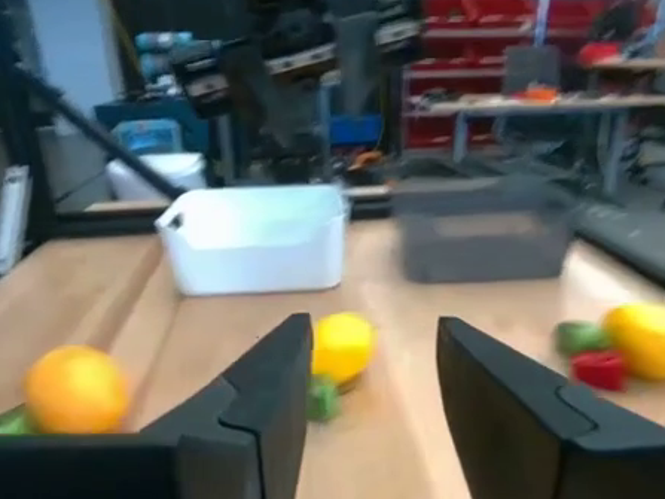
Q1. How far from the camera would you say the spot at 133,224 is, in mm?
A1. It's roughly 692 millimeters from the lens.

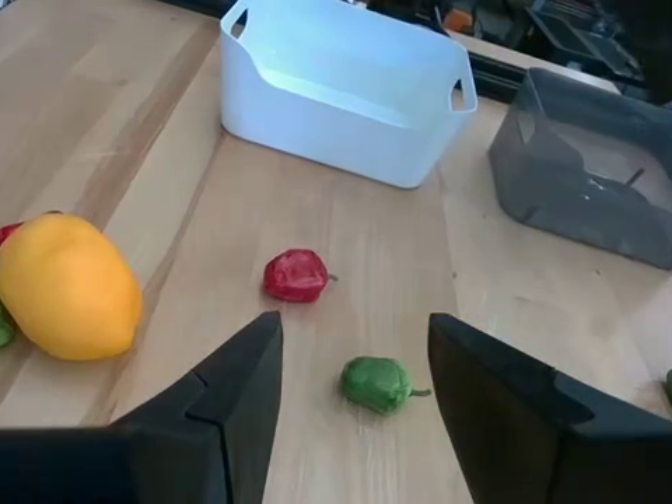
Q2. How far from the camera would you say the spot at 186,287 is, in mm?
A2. It's roughly 261 millimeters from the lens.

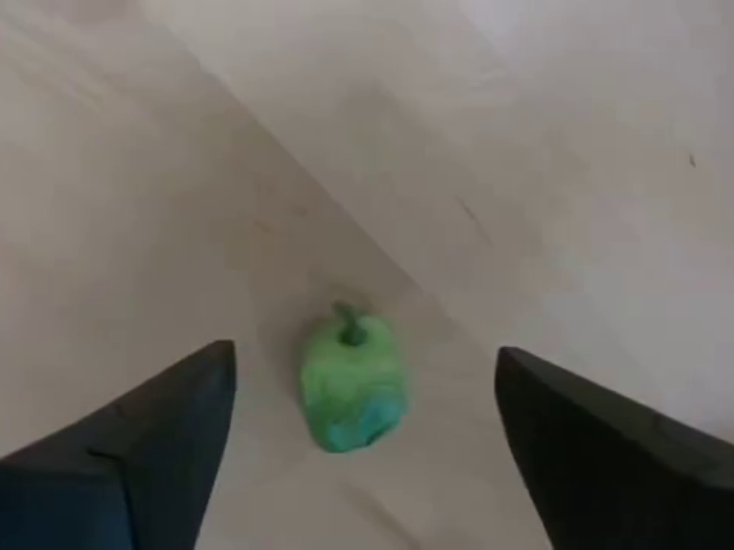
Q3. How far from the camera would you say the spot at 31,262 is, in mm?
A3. It's roughly 123 millimeters from the lens.

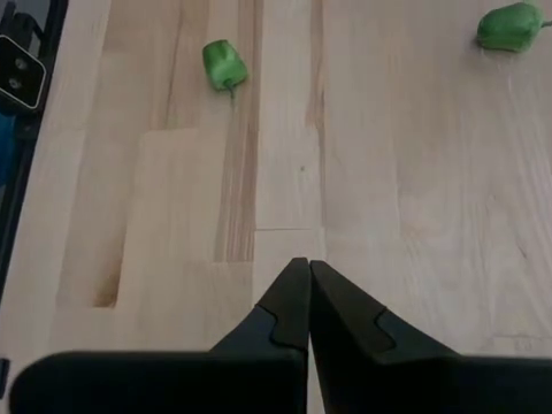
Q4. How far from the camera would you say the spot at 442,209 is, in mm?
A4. It's roughly 236 millimeters from the lens.

